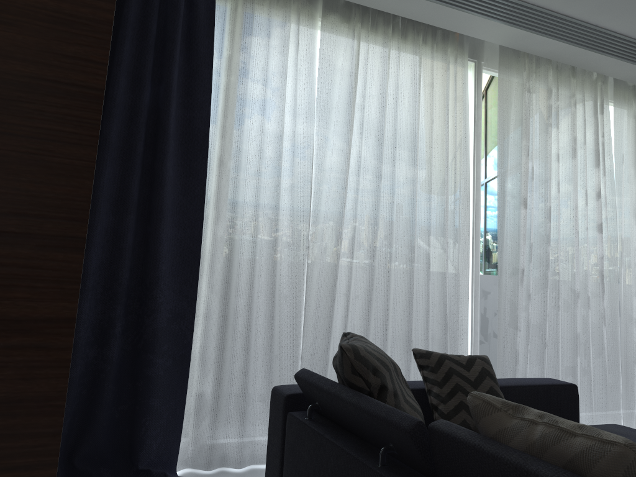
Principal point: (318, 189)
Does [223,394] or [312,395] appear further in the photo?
[223,394]

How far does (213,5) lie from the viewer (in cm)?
288

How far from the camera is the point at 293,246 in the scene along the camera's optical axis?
2963 mm

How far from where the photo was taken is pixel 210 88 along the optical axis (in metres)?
2.82

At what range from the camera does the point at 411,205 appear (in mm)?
3281

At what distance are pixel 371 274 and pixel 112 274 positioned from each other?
1.39 metres

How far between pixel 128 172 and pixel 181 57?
66 cm

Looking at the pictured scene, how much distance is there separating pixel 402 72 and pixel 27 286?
2875 millimetres

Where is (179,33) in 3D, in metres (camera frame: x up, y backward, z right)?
(0.78, -2.75, -0.70)

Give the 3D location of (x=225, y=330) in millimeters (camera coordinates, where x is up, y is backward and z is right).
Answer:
(-701, -2737, -463)

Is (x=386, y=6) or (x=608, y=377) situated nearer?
(x=386, y=6)

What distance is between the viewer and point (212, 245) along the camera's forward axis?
283cm

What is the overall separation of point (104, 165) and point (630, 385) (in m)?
3.74

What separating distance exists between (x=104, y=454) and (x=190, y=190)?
1.25 m

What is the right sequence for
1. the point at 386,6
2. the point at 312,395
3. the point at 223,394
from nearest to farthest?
the point at 312,395 < the point at 223,394 < the point at 386,6

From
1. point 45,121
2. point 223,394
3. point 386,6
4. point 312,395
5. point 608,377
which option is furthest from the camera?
point 608,377

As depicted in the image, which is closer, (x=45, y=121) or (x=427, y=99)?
(x=45, y=121)

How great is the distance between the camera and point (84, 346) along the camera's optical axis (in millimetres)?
2410

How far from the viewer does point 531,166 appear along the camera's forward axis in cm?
369

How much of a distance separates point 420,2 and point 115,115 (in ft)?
5.89

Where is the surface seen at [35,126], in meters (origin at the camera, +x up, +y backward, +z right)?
(0.11, -0.97, -0.50)

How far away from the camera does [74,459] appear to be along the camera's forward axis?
7.81ft

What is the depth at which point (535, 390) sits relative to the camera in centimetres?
272
